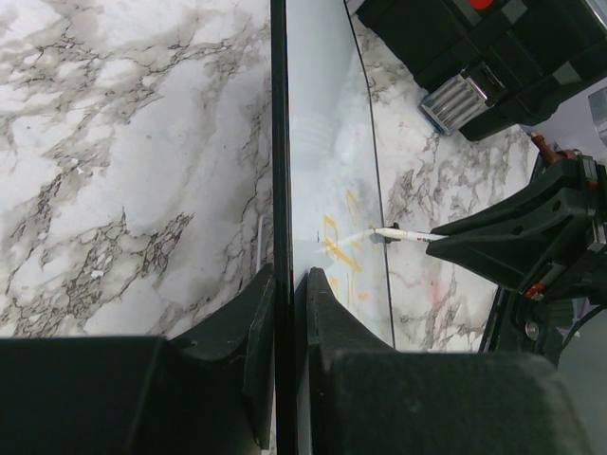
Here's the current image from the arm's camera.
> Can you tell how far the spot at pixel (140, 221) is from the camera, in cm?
Looks like 31.2 cm.
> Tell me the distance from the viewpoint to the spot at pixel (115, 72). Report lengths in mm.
Maybe 334 mm.
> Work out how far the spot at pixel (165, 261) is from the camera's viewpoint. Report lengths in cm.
I'd say 31.4 cm.
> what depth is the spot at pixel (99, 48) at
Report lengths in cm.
Looks like 33.2 cm.
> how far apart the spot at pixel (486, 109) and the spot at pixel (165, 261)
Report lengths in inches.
They're about 17.9 in apart.
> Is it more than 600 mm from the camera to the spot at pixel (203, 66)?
No
